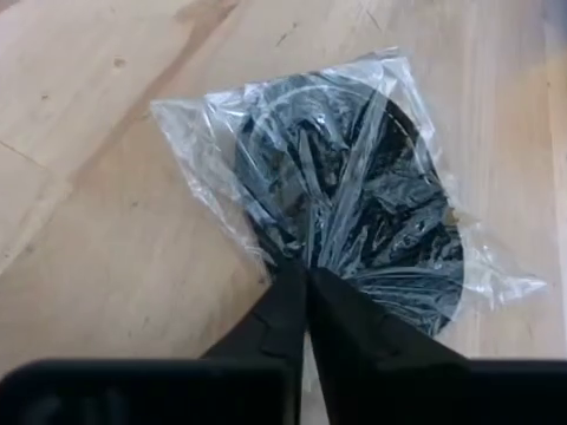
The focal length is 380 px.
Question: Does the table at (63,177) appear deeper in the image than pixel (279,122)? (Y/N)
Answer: N.

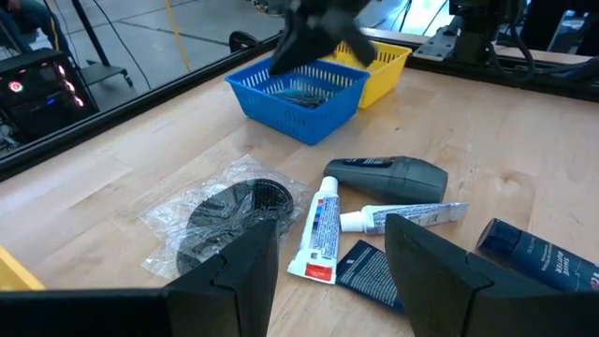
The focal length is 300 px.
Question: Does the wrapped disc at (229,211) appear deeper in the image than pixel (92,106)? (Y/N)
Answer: N.

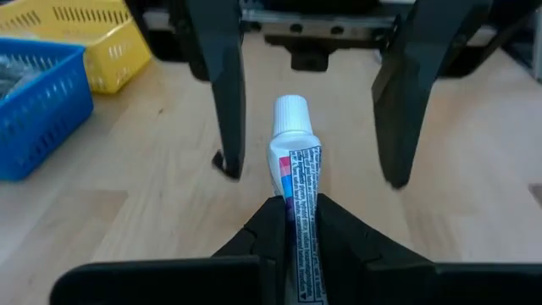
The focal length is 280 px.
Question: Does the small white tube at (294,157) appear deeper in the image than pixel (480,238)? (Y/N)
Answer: N.

